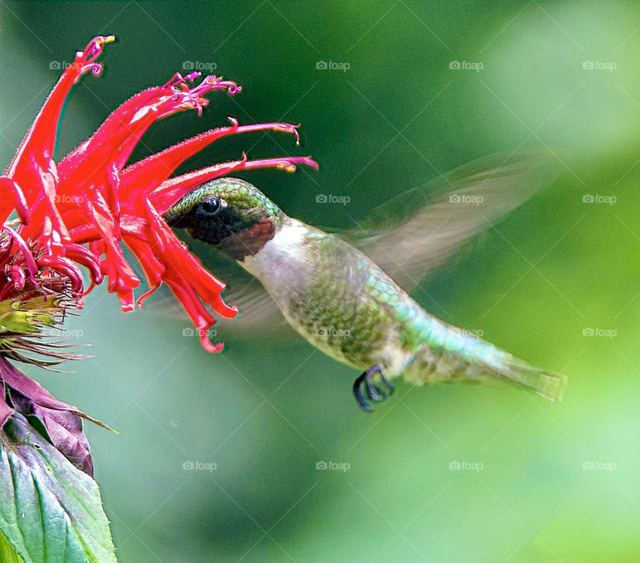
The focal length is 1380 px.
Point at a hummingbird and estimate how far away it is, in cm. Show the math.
Position in the image: (367, 287)
Edge pixels: (167, 221), (564, 377)
Apparent span = sqrt((564 - 167)^2 + (377 - 221)^2) = 427 px
True span ≈ 7.2 cm
Distance from the camera = focal length * true span / apparent span = 1380 * 7.2 / 427 = 23.3 cm
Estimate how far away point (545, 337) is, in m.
0.30
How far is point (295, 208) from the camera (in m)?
0.29
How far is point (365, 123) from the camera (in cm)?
30.4
